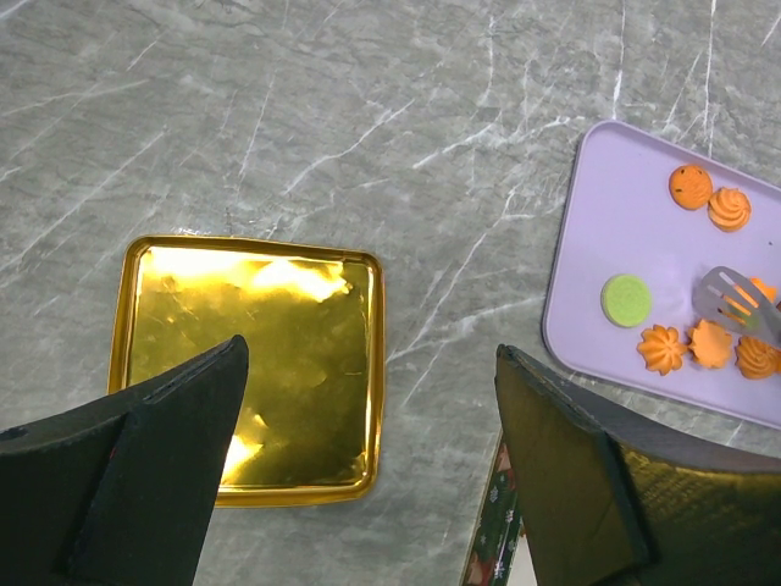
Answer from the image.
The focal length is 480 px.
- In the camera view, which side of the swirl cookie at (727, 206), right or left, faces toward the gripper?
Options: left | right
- left
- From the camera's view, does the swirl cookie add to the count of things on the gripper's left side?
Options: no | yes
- no
